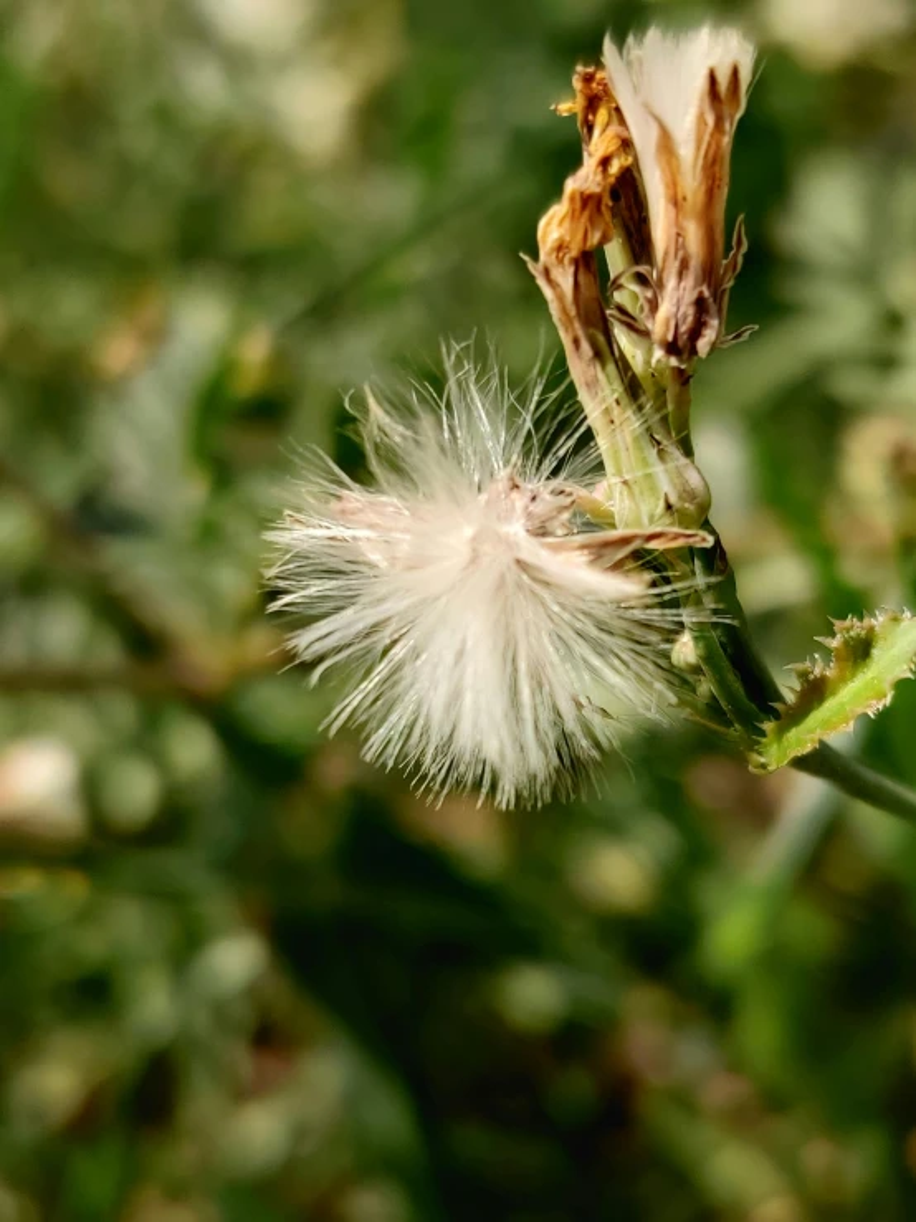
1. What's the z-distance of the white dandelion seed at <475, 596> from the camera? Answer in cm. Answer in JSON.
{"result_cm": 9.0}
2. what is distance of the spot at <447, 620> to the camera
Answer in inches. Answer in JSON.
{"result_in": 3.6}
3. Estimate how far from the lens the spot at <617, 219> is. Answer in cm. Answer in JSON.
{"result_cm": 8.8}
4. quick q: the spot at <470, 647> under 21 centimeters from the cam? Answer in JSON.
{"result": true}
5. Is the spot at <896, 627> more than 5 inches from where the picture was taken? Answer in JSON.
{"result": false}
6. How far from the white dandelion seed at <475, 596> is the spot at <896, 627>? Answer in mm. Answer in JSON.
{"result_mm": 19}
